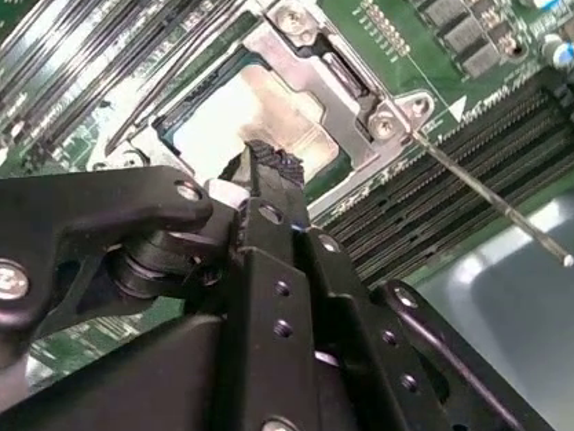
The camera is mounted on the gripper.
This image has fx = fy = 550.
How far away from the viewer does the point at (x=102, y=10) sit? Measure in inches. Looks like 6.1 inches.
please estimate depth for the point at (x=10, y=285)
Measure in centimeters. The depth is 6.5 centimeters.
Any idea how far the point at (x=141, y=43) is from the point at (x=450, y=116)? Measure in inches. Best guess: 4.0 inches.
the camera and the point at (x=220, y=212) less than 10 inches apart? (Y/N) Y
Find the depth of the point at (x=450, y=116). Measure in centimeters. Depth: 18.6 centimeters.
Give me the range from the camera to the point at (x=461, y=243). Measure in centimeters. Its depth is about 21.2 centimeters.
